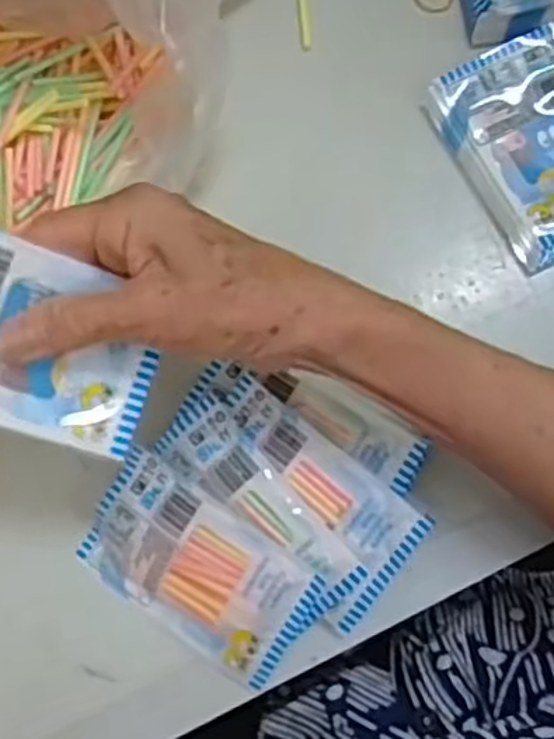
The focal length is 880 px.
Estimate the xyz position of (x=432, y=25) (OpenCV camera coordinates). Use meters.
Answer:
(0.082, -0.181, 0.447)

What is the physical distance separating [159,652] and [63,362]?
0.488ft

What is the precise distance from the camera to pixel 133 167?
0.419 m

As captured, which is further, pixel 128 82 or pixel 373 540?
pixel 128 82

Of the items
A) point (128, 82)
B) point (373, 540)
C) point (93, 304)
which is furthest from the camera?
point (128, 82)

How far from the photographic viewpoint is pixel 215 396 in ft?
1.316

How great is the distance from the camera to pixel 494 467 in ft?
1.111

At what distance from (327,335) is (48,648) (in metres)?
0.205

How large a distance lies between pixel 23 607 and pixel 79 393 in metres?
0.129

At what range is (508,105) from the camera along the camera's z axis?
0.432 meters

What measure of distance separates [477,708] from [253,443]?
15.9 centimetres

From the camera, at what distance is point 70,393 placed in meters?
0.342

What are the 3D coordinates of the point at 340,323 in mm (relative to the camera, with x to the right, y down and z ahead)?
(23, -17, 319)

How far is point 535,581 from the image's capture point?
1.631ft

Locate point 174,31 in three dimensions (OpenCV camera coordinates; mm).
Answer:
(-43, -142, 363)

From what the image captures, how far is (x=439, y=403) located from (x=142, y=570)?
0.539ft

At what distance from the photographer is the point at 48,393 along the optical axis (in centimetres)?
33.9

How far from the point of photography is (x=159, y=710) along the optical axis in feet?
1.328

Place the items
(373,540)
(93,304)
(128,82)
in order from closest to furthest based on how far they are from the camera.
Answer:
(93,304)
(373,540)
(128,82)

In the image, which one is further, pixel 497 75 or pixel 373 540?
pixel 497 75

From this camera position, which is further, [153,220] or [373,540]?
[373,540]

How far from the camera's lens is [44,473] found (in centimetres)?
42.4

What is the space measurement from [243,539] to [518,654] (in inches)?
6.02
